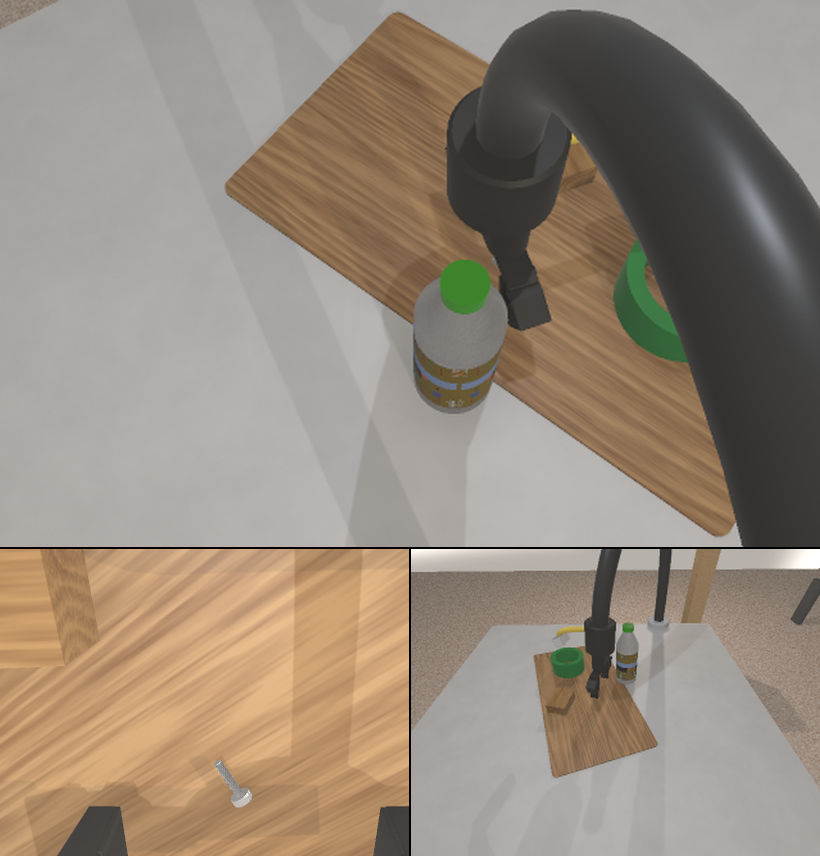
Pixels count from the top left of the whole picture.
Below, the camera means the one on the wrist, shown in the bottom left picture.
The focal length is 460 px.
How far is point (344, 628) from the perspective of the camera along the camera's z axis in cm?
13.4

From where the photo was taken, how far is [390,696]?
0.14m

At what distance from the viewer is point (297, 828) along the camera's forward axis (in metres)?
0.16

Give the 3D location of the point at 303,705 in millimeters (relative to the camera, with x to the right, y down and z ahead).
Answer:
(32, 1, 144)

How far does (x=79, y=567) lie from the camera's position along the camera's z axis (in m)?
0.13

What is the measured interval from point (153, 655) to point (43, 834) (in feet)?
0.28

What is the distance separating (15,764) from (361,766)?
4.72 inches

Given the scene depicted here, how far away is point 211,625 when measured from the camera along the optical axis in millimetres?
139

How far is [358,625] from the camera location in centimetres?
13.3

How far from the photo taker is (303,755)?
151 millimetres

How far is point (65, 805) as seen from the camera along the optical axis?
17.0 centimetres

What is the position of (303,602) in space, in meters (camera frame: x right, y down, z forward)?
(0.029, -0.029, 0.132)

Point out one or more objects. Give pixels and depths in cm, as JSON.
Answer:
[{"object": "bolt", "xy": [237, 792], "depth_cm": 15.4}, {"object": "block", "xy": [6, 576], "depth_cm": 11.3}]
